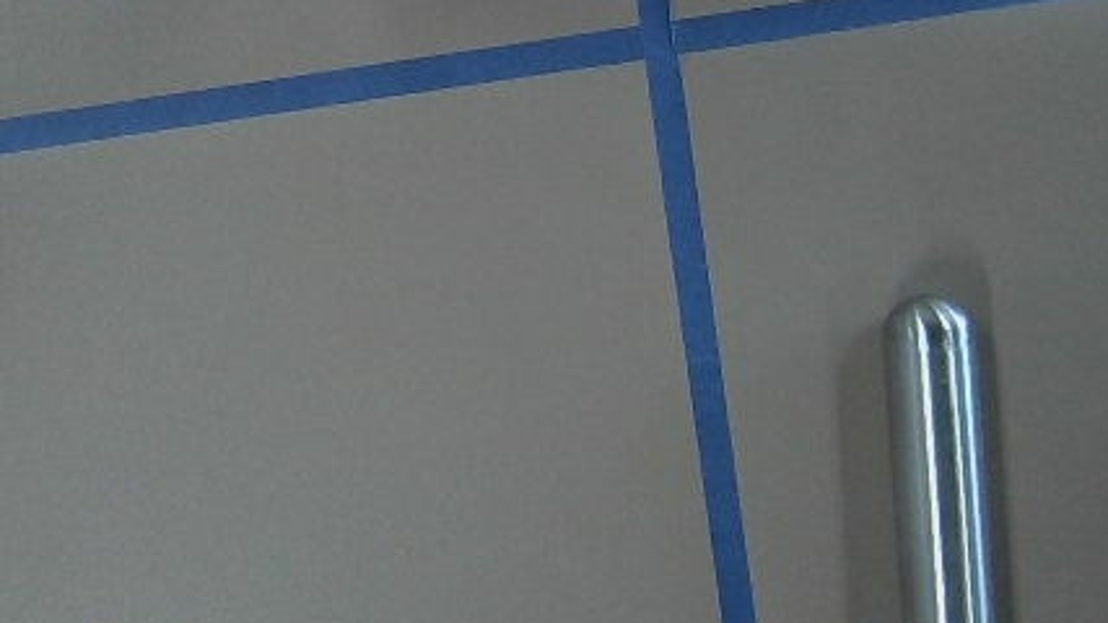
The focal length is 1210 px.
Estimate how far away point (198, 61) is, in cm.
34.9
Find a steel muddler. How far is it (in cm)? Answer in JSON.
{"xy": [948, 582], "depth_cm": 34.4}
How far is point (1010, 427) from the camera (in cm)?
35.1
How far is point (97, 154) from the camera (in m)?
0.351
